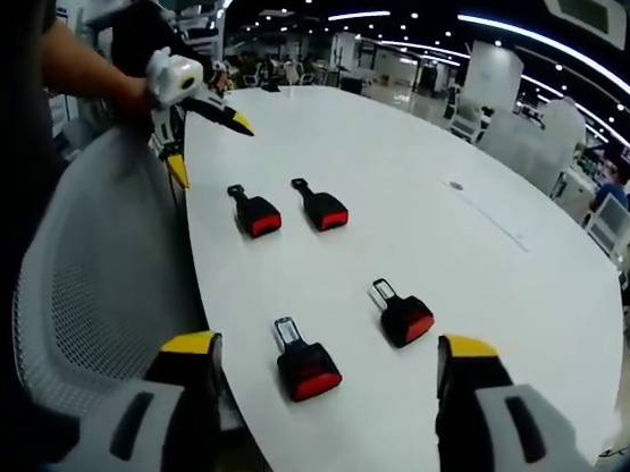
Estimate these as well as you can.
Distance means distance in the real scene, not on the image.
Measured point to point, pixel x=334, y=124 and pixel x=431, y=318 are 77.4 cm apart.
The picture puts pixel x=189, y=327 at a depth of 23.4 cm.
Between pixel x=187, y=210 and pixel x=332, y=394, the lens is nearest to pixel x=332, y=394.
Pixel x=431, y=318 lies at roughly 23.3 cm from the camera.
